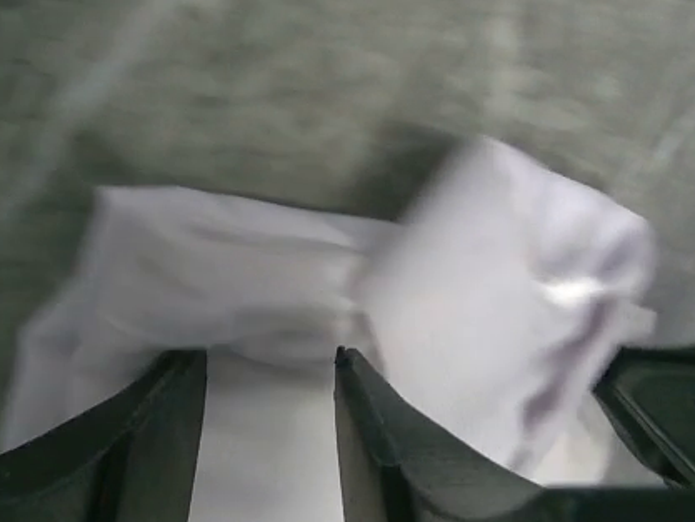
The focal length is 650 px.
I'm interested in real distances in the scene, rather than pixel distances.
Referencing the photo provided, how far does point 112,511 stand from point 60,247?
0.078 metres

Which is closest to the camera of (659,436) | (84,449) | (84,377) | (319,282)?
(84,449)

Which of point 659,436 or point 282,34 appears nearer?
point 282,34

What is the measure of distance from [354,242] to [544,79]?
4.32 inches

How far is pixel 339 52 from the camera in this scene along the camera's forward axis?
17.0 centimetres

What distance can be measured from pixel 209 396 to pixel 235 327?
0.020 m

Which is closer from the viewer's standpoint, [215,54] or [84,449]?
[84,449]

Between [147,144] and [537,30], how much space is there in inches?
5.67

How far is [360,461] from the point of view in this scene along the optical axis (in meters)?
0.095

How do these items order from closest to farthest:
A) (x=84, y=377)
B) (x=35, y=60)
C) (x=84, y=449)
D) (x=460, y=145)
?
(x=84, y=449) → (x=35, y=60) → (x=84, y=377) → (x=460, y=145)

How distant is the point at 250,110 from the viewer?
0.158m

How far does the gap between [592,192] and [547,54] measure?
50mm

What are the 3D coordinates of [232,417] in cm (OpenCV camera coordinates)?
(-3.0, 4.1, 16.6)

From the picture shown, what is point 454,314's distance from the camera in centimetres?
19.9

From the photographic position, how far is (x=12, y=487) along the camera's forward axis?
0.215 ft

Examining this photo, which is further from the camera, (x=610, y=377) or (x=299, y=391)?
(x=610, y=377)

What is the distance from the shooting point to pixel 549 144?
254 mm

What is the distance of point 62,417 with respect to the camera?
14.3cm

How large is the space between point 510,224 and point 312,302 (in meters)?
0.074

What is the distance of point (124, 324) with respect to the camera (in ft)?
0.466

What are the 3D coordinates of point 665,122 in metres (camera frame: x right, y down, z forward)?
(0.147, -0.064, 0.316)

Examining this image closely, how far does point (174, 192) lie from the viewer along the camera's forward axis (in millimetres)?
146

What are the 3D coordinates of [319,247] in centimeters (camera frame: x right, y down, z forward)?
(-0.7, -0.3, 16.6)
